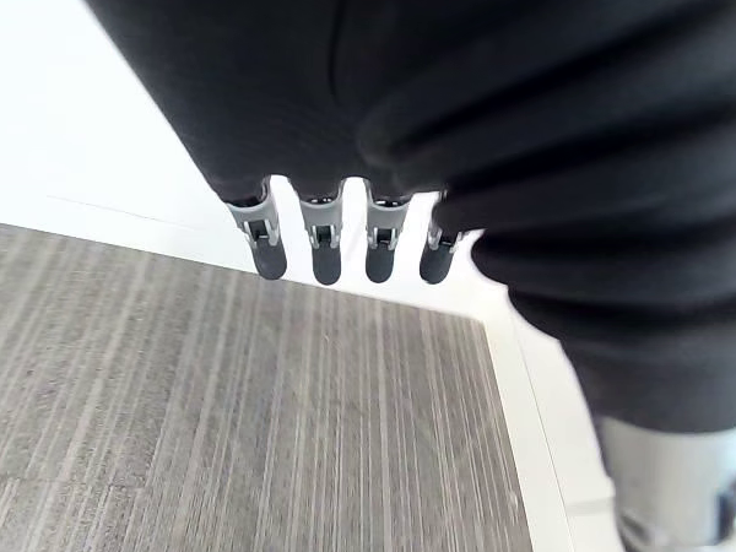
### Determine the distance from pixel (623, 487) to pixel (379, 37). Give it in mm.
120 mm

### Depth ordering question: pixel (503, 366) in front of pixel (125, 483) relative to the camera? Answer yes or no.
No

### Need depth of pixel (623, 487) from the camera. Give it in mm.
97 mm

### Guess how far pixel (357, 146) is from the lens. Give it in mm.
77 mm

### distance pixel (125, 483) and pixel (308, 178)
Give it in mm.
592 mm

